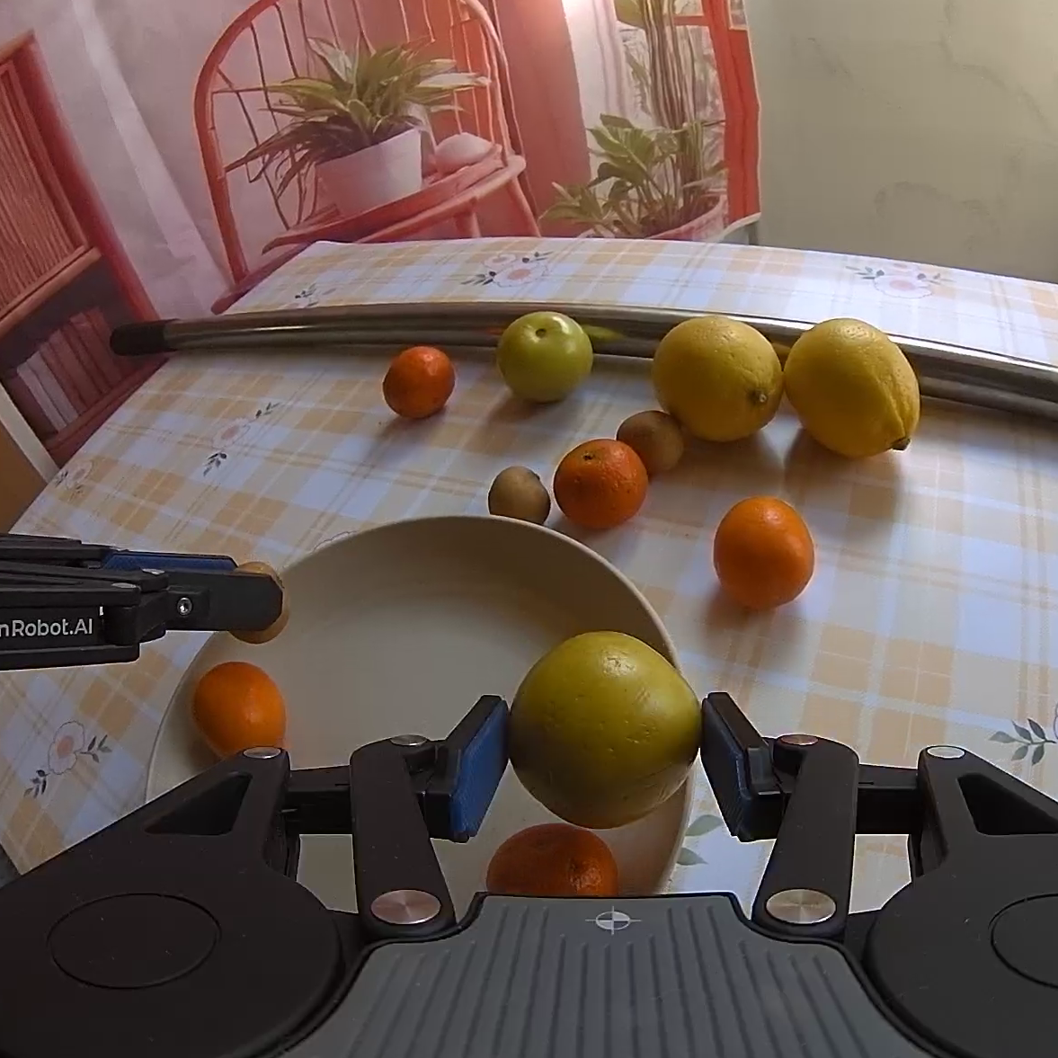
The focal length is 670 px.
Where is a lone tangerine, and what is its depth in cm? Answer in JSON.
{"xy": [764, 550], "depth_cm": 22.5}
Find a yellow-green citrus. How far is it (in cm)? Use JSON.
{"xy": [605, 730], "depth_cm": 12.1}
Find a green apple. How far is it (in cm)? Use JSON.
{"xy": [544, 355], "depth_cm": 31.6}
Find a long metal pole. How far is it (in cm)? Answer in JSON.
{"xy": [1041, 382], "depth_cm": 26.4}
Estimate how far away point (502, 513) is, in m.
0.278
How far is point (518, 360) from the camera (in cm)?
31.9
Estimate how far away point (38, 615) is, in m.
0.110
